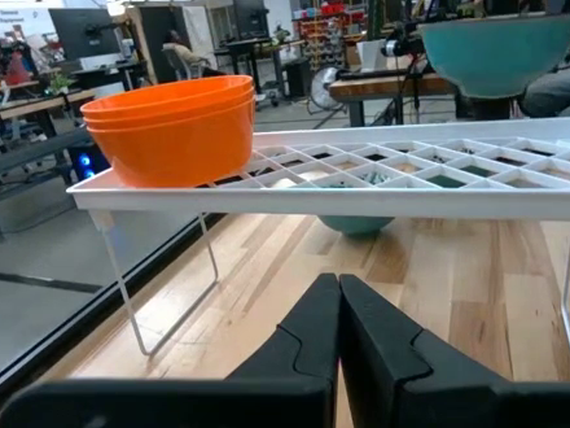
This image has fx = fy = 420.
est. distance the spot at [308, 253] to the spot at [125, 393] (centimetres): 44
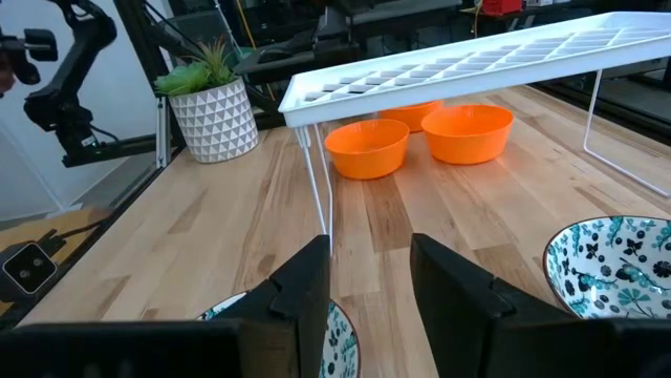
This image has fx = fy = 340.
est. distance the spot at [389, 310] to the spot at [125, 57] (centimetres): 331
